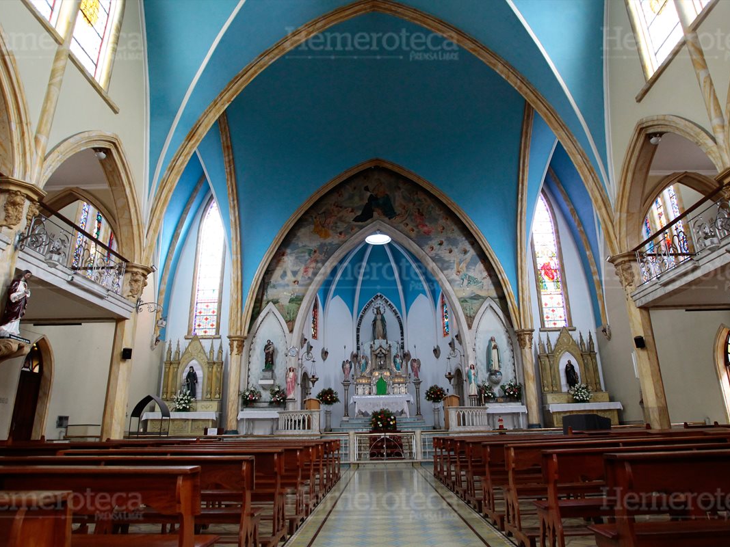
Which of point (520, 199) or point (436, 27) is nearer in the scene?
point (436, 27)

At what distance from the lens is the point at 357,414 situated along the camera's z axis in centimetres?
2151

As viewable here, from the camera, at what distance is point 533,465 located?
4.68m

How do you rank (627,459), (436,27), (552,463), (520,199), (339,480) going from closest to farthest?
1. (627,459)
2. (552,463)
3. (339,480)
4. (436,27)
5. (520,199)

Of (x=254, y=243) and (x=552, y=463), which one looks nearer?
(x=552, y=463)

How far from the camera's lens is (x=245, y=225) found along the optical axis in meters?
18.9

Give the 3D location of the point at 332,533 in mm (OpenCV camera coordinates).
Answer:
(-350, 2789, 5182)

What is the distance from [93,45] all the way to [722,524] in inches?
477

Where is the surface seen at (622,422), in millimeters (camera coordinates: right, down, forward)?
(9274, 5345, 17234)

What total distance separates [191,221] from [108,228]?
4537 mm

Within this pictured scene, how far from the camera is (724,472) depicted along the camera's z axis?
2.86 m

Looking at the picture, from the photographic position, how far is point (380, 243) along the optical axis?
19.9 meters

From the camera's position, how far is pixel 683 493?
11.3ft

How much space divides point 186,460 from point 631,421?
1731 centimetres

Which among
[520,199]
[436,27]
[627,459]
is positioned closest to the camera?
[627,459]

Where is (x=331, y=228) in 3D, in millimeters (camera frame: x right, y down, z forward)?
(-1356, -1853, 19661)

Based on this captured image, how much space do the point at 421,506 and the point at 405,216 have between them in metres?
14.1

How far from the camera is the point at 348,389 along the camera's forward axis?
25421 mm

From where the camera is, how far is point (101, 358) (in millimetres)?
15264

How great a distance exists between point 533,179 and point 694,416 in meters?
9.12

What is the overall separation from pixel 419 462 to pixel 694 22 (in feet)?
39.4

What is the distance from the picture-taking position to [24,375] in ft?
45.0

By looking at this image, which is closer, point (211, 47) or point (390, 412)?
point (211, 47)
